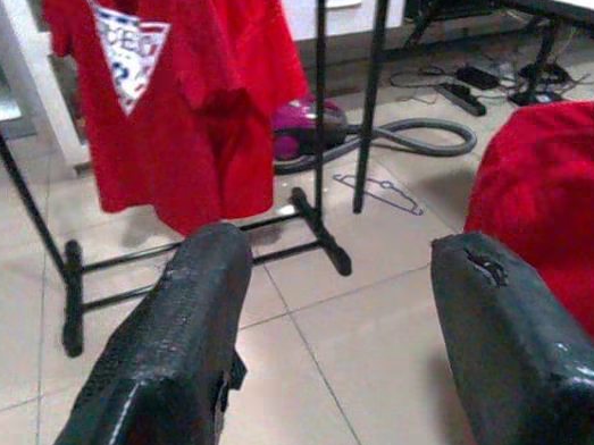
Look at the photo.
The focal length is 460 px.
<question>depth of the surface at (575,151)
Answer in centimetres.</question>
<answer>It's about 36.2 cm away.</answer>
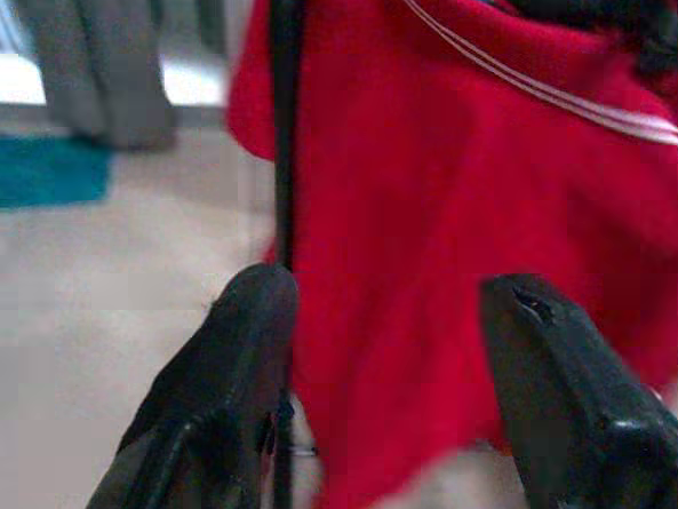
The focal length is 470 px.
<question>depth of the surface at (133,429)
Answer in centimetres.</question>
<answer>It's about 6.6 cm away.</answer>
